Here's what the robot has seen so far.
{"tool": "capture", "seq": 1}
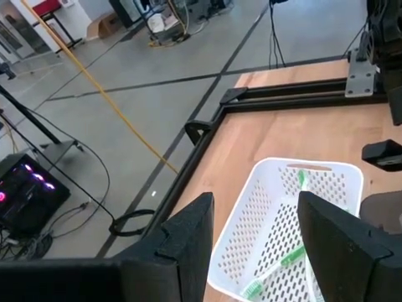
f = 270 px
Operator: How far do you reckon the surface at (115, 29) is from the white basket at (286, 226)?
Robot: 682 centimetres or so.
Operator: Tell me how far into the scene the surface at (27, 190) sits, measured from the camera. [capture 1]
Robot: The depth is 217 centimetres.
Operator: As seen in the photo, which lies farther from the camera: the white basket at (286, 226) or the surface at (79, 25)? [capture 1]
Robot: Looks like the surface at (79, 25).
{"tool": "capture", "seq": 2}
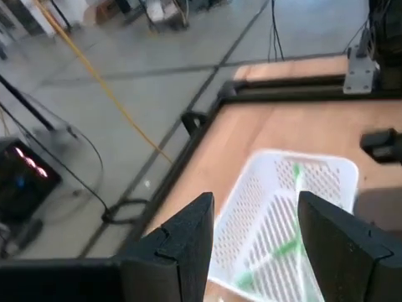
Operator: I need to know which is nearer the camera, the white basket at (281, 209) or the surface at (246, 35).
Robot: The white basket at (281, 209) is nearer.
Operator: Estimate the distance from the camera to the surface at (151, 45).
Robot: That's 408 centimetres.
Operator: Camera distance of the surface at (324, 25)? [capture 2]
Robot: Approximately 255 centimetres.
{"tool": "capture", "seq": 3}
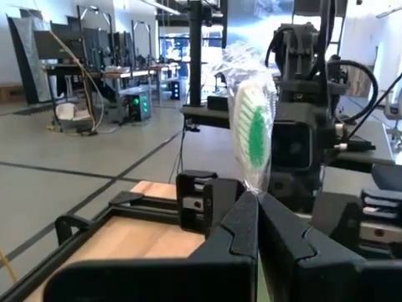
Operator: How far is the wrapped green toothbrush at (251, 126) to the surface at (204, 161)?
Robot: ~309 centimetres
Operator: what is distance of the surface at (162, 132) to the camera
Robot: 432 centimetres from the camera.
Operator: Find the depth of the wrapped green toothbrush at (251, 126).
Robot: Depth: 10 centimetres.
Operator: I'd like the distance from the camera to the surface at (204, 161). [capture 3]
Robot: It's 319 centimetres away.
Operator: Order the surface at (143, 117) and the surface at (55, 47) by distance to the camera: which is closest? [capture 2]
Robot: The surface at (143, 117) is closer to the camera.
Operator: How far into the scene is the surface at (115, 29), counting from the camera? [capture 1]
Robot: I'd estimate 627 centimetres.
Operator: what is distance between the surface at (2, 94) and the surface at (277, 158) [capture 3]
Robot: Close to 696 centimetres.
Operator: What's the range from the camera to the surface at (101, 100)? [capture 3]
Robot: The depth is 454 centimetres.
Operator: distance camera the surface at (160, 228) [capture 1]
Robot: I'd estimate 8 centimetres.
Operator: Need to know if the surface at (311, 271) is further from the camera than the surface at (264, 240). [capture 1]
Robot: no
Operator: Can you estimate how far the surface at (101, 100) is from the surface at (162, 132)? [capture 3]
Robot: roughly 113 centimetres
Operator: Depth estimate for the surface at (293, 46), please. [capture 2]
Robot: That's 249 centimetres.
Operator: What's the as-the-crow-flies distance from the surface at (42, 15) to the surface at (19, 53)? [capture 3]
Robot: approx 86 centimetres
